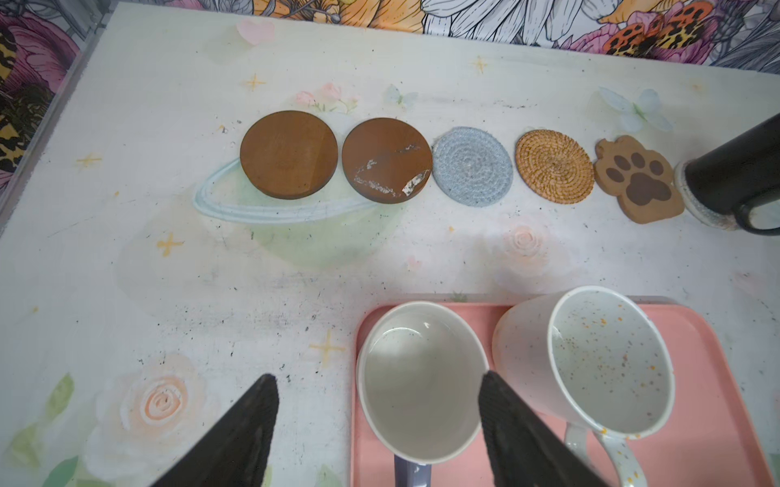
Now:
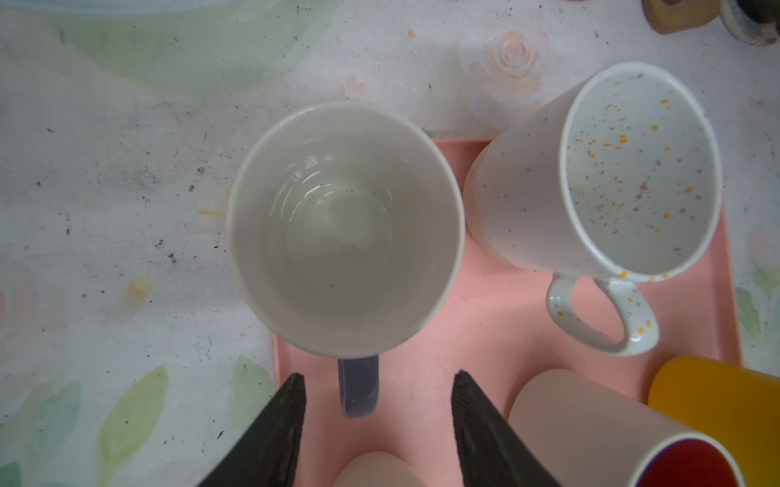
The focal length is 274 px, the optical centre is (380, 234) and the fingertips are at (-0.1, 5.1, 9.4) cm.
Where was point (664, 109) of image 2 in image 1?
[622, 309]
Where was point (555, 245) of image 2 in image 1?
[556, 402]
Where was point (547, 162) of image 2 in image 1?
[541, 345]
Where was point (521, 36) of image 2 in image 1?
[528, 228]
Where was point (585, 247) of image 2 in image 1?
[574, 409]
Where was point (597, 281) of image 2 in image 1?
[595, 433]
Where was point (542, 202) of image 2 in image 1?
[542, 371]
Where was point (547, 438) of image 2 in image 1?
out of view
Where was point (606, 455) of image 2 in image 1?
out of view
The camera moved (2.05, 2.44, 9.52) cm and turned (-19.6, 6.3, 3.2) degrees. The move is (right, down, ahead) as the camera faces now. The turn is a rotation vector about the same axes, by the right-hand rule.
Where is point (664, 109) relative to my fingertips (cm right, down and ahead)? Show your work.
In image 1: (622, 309)
Lens distortion: small
With the camera's turn undone = (622, 309) rotated by (19.6, -6.3, -3.2) degrees = (569, 200)
Shift in x = 569 - 664 = -95 px
Pixels from centre = 569 - 380 = 189 px
Depth = (focal length · move right - pixels from centre · move ahead) / shift = (274 · 2.05 - 189 · 9.52) / (-95) = (561.7 - 1799.28) / (-95) = -1237.58 / (-95) = 13.0 cm
Right of the camera ≈ 13.6 cm
Down from the camera ≈ -5.6 cm
Offset = (right, down, depth) - fingertips = (13.6, -5.6, 13.0) - (-0.1, 5.1, 9.4) = (13.7, -10.7, 3.6) cm
Is that point where the fingertips would close? no
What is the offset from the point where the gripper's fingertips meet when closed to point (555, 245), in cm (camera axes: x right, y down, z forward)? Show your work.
In image 1: (556, 402)
Lens distortion: small
With the camera's turn undone = (556, 402) rotated by (19.6, -6.3, -3.2) degrees = (503, 279)
Shift in x = 503 - 555 = -52 px
Pixels from centre = 503 - 380 = 123 px
Depth = (focal length · move right - pixels from centre · move ahead) / shift = (274 · 2.05 - 123 · 9.52) / (-52) = (561.7 - 1170.96) / (-52) = -609.26 / (-52) = 11.7 cm
Right of the camera = (x - centre x) · depth / focal length = (555 - 380) · 11.7 / 274 = 7.5 cm
Down from the camera = (y - centre y) · depth / focal length = (245 - 234) · 11.7 / 274 = 0.5 cm
Offset = (right, down, depth) - fingertips = (7.5, 0.5, 11.7) - (-0.1, 5.1, 9.4) = (7.6, -4.6, 2.3) cm
Is that point where the fingertips would close? no
